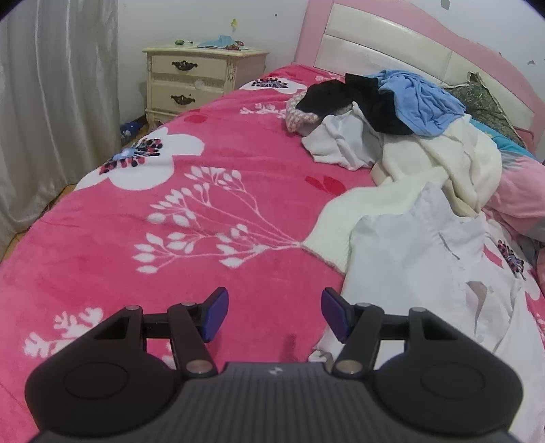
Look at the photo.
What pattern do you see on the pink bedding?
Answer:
It has white leafy branches and large flower shapes printed on it.
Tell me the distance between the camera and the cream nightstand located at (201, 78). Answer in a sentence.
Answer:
The depth of the cream nightstand located at (201, 78) is 40.7 in.
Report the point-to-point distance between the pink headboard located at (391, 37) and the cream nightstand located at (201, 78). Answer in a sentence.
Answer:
The straight-line distance between the pink headboard located at (391, 37) and the cream nightstand located at (201, 78) is 37.9 in.
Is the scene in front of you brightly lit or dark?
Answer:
Brightly lit
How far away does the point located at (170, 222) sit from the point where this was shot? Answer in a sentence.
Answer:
From the lens, the point located at (170, 222) is about 11.0 in away.
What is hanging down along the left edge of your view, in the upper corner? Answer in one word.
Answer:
Curtain
